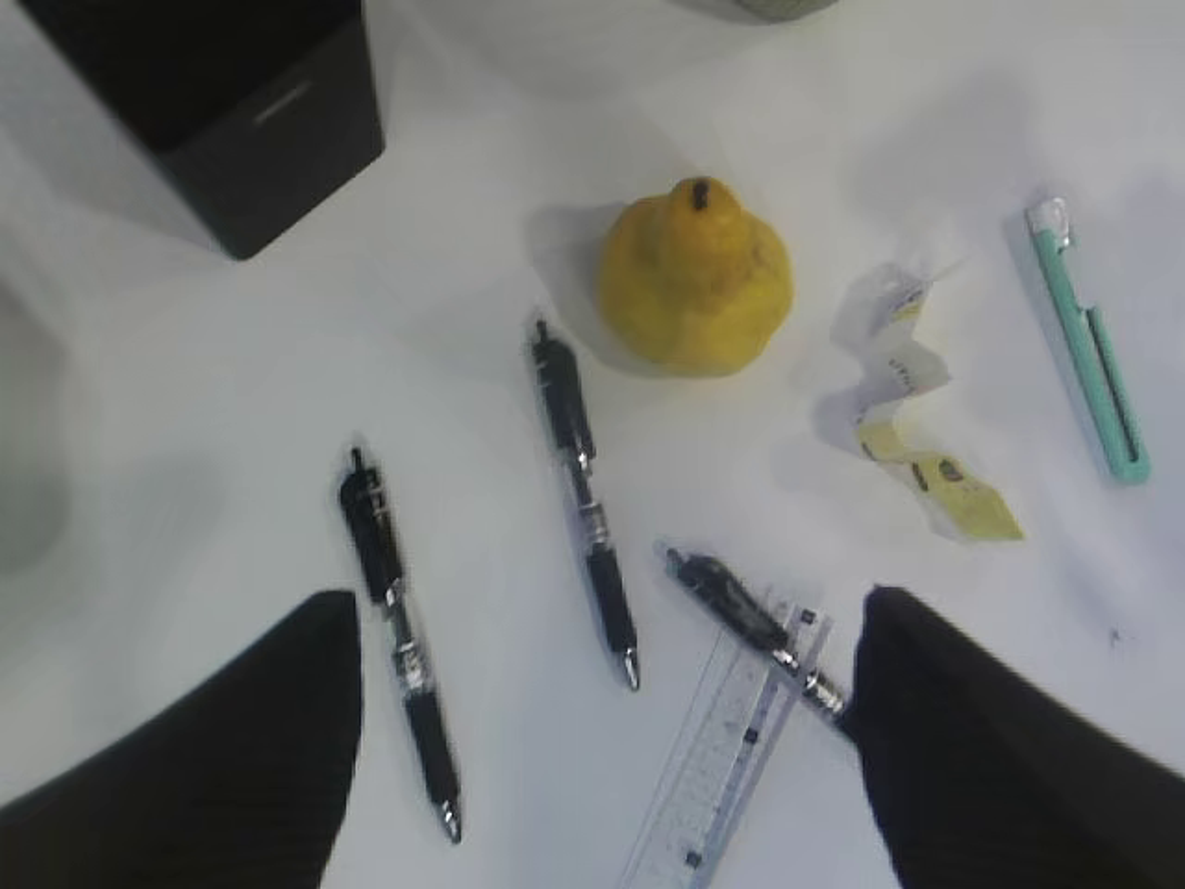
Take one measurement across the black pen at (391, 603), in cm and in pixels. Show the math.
Actual size ≈ 14.7 cm
Opposite edges: (351, 457), (458, 841)
Apparent size = sqrt((458 - 351)^2 + (841 - 457)^2) = 399 px
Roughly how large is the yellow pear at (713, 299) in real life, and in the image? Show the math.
Actual size ≈ 7.3 cm
Opposite edges: (621, 215), (766, 347)
Apparent size = sqrt((766 - 621)^2 + (347 - 215)^2) = 196 px
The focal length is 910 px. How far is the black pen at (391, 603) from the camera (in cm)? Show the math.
Depth = focal length * actual size / apparent size = 910 * 14.7 / 399 = 33.5 cm
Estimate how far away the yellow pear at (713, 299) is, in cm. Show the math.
Depth = focal length * actual size / apparent size = 910 * 7.3 / 196 = 33.9 cm
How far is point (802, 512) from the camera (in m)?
0.376
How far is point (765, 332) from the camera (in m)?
0.336
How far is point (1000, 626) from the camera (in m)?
0.383
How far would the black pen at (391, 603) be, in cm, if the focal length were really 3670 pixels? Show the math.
Depth = focal length * actual size / apparent size = 3670 * 14.7 / 399 = 135.2 cm
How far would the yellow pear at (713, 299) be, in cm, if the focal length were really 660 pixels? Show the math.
Depth = focal length * actual size / apparent size = 660 * 7.3 / 196 = 24.6 cm
